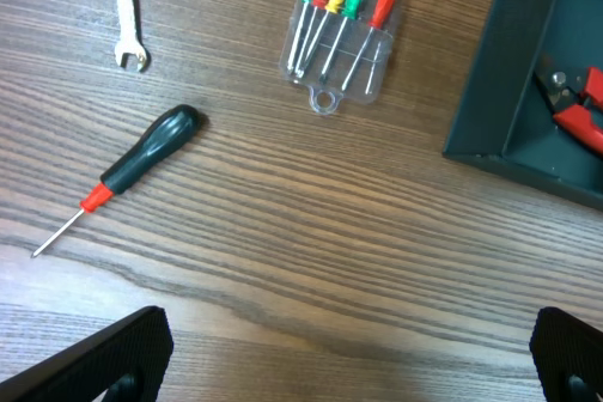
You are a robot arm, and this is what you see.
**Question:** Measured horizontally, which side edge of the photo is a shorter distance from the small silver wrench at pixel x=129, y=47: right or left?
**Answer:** left

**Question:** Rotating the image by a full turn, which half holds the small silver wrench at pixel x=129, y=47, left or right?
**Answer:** left

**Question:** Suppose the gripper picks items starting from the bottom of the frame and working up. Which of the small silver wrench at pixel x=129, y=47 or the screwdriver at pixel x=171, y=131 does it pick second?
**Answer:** the small silver wrench

